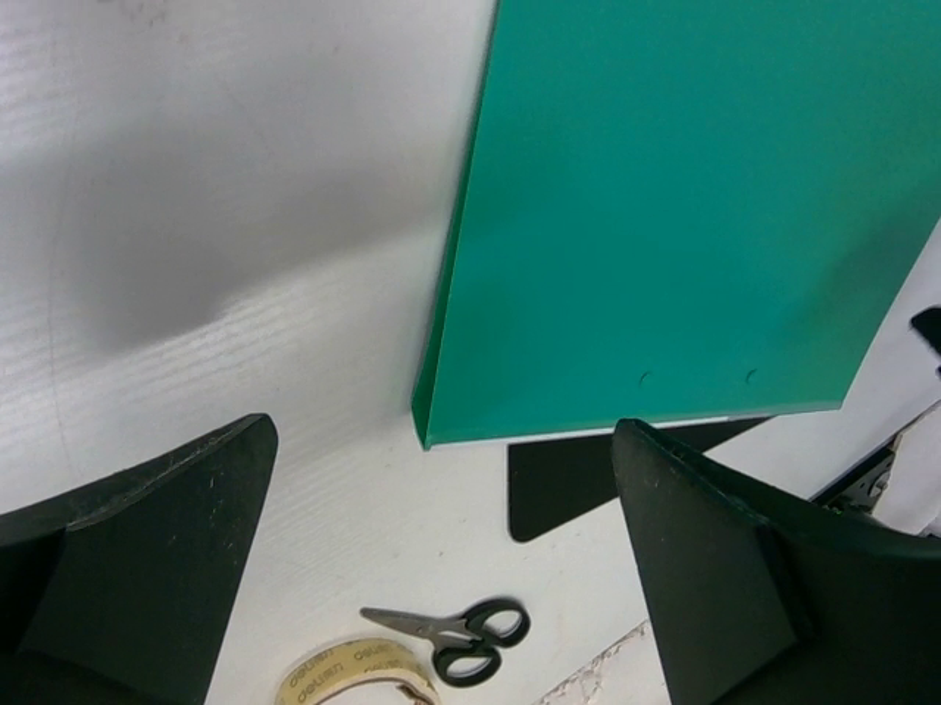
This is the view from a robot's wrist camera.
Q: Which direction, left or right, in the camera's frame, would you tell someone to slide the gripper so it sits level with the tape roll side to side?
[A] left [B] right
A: [A] left
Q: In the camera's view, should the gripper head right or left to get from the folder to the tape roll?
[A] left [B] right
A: [A] left
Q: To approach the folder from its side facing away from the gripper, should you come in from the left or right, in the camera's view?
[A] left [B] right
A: [B] right
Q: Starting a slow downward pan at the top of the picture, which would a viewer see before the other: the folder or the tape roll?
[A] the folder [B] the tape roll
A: [A] the folder
